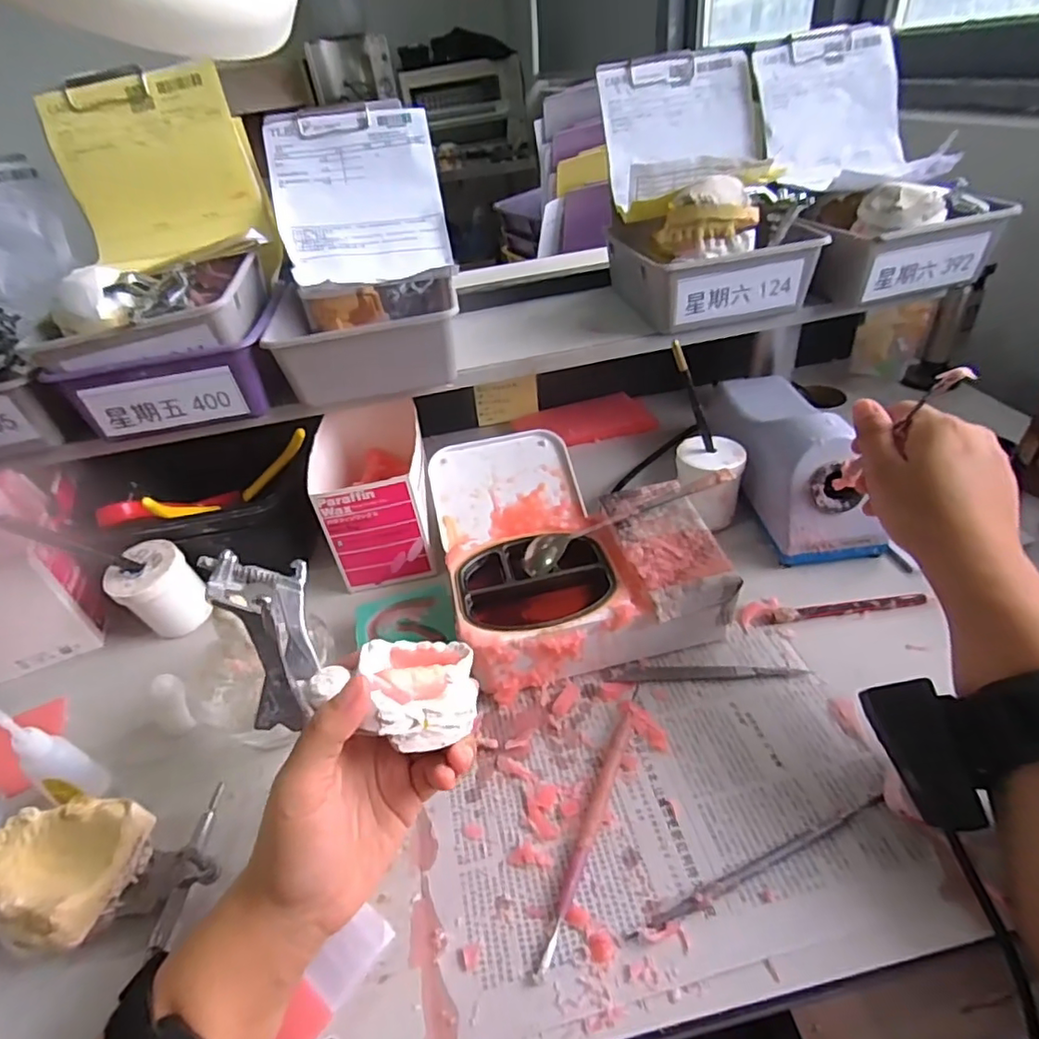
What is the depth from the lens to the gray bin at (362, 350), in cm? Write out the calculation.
Edge pixels: (261, 341), (456, 366)
True span parallel to the image plane ≈ 17.2 cm
Span in pixels = √((456 − 261)² + (366 − 341)²) = 197 px
Focal length ≈ 580 px
Depth = focal length × true span / span in pixels = 580 × 17.2 / 197 = 50.6 cm
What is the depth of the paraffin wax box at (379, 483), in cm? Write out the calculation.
Edge pixels: (353, 407), (389, 584)
True span parallel to the image plane ≈ 16.8 cm
Span in pixels = √((389 − 353)² + (584 − 407)²) = 181 px
Depth = focal length × true span / span in pixels = 580 × 16.8 / 181 = 53.8 cm
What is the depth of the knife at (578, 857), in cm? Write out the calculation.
Edge pixels: (632, 704), (534, 977)
True span parallel to the image plane ≈ 16.5 cm
Span in pixels = √((632 − 534)² + (977 − 704)²) = 290 px
Depth = focal length × true span / span in pixels = 580 × 16.5 / 290 = 33.0 cm
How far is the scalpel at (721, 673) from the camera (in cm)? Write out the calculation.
Edge pixels: (608, 674), (808, 673)
True span parallel to the image plane ≈ 13.7 cm
Span in pixels = √((808 − 608)² + (674 − 673)²) = 200 px
Depth = focal length × true span / span in pixels = 580 × 13.7 / 200 = 39.7 cm
